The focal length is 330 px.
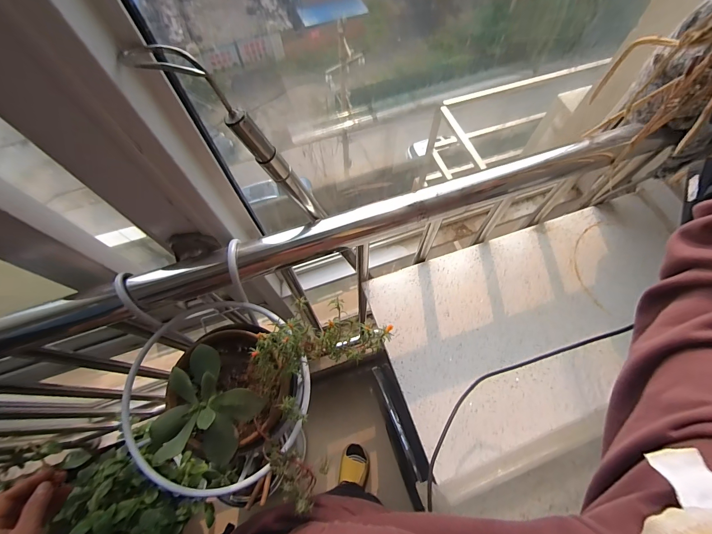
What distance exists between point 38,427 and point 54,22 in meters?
1.104

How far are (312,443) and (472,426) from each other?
0.940 metres

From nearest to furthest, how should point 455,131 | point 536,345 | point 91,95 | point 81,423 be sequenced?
point 91,95 → point 536,345 → point 81,423 → point 455,131

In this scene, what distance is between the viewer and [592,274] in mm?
598

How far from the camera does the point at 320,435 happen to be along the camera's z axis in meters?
1.291

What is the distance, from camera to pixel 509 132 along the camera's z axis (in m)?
1.540

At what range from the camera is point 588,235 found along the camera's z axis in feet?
2.061

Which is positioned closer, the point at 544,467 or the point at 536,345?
the point at 544,467

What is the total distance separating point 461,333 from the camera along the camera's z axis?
0.569 metres

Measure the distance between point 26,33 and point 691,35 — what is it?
1.870 ft

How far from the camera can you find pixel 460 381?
21.19 inches

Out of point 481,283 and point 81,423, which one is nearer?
point 481,283

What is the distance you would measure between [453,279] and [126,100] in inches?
20.59

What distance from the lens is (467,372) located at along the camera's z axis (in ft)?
1.785

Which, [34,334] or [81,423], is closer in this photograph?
[34,334]

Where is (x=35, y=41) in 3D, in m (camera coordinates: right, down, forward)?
(-0.196, -0.138, 0.203)

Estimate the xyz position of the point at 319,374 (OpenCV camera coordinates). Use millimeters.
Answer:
(-146, 431, 1327)

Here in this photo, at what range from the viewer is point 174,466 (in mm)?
995

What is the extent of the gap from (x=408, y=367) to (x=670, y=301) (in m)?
0.356

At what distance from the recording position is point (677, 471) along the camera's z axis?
174 mm

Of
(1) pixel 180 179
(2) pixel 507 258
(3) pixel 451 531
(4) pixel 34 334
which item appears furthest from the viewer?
(2) pixel 507 258

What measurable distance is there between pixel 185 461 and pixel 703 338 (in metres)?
1.232

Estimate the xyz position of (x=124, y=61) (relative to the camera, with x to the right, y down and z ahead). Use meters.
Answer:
(-0.173, -0.154, 0.247)
